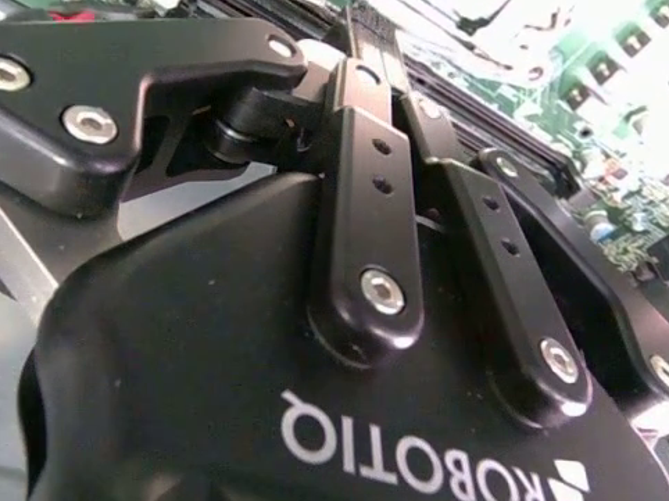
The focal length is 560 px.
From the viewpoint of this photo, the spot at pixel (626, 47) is 0.166 m away.
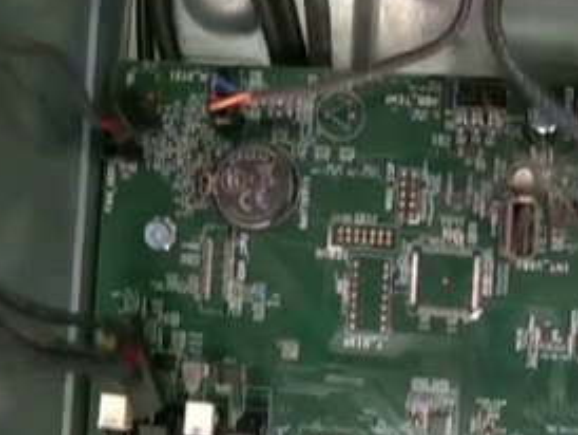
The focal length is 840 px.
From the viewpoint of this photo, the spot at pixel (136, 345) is 0.201 m away.
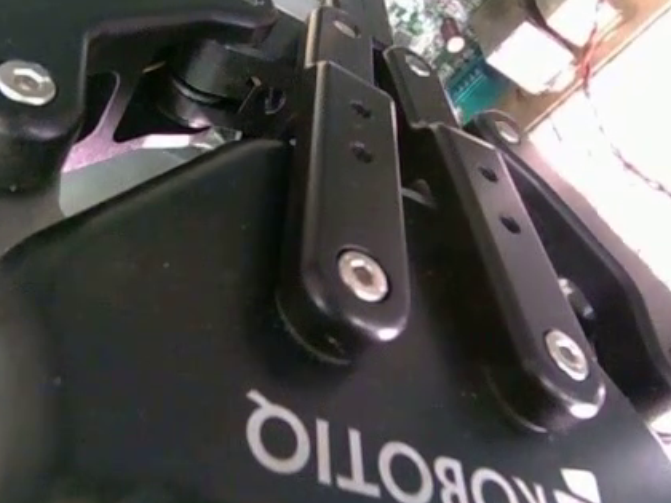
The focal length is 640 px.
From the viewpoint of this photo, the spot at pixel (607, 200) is 0.188 m away.
